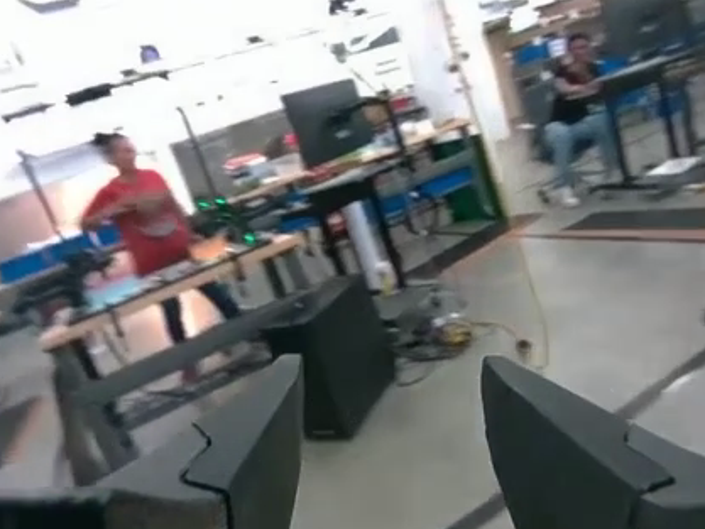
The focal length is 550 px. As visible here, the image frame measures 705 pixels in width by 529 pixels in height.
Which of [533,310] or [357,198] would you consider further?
[357,198]

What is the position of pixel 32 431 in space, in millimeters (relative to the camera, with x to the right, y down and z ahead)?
(-2154, 1128, 3596)

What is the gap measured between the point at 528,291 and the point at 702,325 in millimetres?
1040

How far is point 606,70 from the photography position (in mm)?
3969

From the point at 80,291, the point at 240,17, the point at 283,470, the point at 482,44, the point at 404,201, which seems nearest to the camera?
the point at 283,470

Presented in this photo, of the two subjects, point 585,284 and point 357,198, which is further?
point 357,198

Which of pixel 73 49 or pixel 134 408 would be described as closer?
pixel 134 408

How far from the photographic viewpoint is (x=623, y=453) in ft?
0.218

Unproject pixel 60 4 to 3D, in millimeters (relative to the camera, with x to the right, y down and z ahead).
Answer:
(-2064, -1836, 3858)

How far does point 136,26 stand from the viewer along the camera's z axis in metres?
4.102

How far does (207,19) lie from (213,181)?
1.780m

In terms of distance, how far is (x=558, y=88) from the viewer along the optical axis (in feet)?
13.613

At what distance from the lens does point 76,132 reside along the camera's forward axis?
4.200 meters

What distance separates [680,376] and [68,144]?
167.61 inches

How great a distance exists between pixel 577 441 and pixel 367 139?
3310 millimetres

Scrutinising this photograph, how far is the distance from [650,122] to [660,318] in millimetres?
2835

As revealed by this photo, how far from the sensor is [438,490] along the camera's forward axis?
1817 millimetres

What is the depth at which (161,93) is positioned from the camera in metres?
4.013

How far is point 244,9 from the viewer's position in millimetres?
4419

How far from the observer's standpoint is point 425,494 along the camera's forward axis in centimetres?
181.7

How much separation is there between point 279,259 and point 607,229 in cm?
226.4

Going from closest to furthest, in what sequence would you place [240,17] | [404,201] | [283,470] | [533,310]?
[283,470] → [533,310] → [404,201] → [240,17]

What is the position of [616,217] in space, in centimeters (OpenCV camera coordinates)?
(184.9, -33.0, 386.4)
